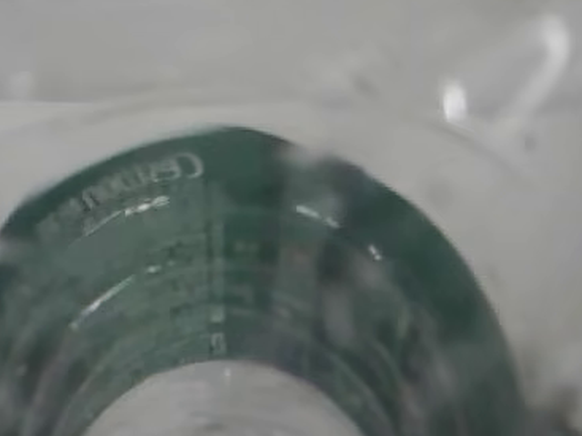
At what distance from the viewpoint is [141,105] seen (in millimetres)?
410

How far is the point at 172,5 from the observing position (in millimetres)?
421

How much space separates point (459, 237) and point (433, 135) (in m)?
0.069

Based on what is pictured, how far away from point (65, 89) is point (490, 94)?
0.236 meters

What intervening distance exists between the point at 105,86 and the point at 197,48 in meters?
0.056

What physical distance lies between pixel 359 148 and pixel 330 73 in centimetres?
5.3

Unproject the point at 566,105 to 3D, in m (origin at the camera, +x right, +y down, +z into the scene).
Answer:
(0.152, -0.063, 0.445)

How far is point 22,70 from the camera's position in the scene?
0.436m

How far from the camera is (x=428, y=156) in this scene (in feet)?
1.330

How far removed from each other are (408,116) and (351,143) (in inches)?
1.65

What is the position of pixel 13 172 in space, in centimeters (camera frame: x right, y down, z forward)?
(-13.5, -2.2, 36.9)

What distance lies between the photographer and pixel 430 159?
40.4cm

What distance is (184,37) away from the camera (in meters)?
0.419

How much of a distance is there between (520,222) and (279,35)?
0.156m

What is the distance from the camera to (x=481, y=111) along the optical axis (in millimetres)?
428

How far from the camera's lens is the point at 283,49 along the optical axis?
0.420 m

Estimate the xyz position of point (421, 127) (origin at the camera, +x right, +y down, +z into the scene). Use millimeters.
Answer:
(68, -48, 416)

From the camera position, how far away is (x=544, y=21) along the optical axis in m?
0.448
